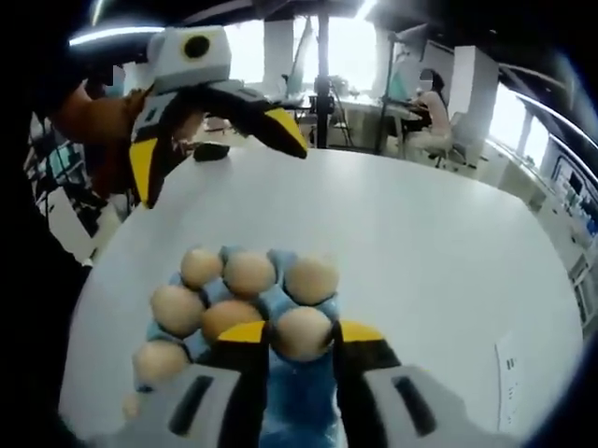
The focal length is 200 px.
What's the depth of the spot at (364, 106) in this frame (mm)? 1505mm
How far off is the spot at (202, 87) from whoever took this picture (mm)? 134mm
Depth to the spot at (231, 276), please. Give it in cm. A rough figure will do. 14cm
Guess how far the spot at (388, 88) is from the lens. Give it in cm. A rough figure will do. 113cm
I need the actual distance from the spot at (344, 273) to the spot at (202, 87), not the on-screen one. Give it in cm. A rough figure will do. 24cm
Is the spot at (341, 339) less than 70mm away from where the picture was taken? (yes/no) No
